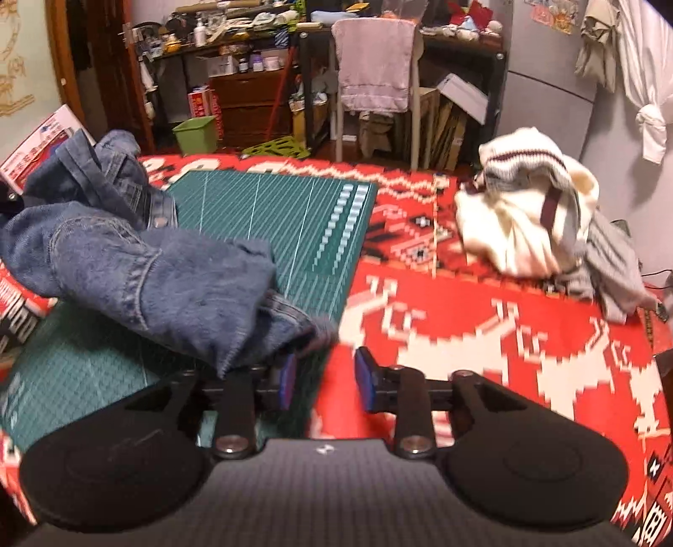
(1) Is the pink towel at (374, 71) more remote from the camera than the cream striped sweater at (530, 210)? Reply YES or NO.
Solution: YES
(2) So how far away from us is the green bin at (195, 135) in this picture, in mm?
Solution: 1605 mm
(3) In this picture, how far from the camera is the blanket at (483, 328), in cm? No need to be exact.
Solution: 23 cm
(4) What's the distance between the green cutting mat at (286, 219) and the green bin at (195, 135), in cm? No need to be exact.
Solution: 165 cm
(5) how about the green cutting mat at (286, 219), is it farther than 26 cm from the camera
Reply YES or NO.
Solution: YES
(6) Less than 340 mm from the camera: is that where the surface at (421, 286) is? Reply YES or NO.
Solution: YES
